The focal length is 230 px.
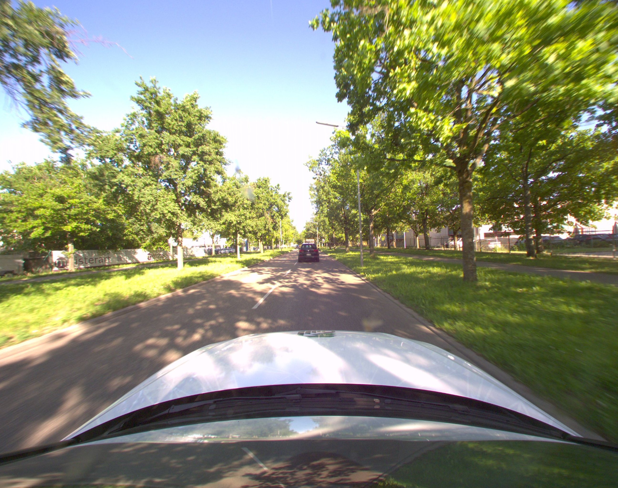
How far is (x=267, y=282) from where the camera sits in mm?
9803

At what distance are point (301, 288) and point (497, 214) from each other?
18.4 m

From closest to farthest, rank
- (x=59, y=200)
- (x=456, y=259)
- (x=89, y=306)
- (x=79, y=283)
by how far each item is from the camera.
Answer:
(x=89, y=306) → (x=79, y=283) → (x=456, y=259) → (x=59, y=200)

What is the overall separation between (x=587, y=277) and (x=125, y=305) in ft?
45.4

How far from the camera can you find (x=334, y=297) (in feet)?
21.9

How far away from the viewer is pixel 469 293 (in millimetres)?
5847

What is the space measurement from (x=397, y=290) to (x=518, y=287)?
3.22m

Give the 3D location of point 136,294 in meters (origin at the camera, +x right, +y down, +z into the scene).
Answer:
(-5.24, 1.51, 6.85)

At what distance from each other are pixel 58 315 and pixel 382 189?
15.6m

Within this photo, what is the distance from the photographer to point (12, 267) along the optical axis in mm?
17635

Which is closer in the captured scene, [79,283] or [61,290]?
[61,290]

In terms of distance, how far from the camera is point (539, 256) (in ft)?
45.0

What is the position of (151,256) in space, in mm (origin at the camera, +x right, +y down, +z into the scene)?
(-21055, 1849, 30161)

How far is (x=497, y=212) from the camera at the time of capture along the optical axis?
17894mm

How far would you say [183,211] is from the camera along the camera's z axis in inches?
556

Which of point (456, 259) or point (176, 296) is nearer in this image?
point (176, 296)

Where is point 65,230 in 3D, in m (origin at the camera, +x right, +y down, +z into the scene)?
(-18.85, -0.89, 17.57)

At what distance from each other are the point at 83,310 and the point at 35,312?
3.97ft

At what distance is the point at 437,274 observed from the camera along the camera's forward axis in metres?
8.89

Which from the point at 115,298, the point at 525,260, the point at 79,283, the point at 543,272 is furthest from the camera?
the point at 525,260

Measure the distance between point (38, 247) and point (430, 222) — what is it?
3773cm

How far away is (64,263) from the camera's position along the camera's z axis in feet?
65.1

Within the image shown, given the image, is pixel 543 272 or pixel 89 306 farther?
pixel 543 272
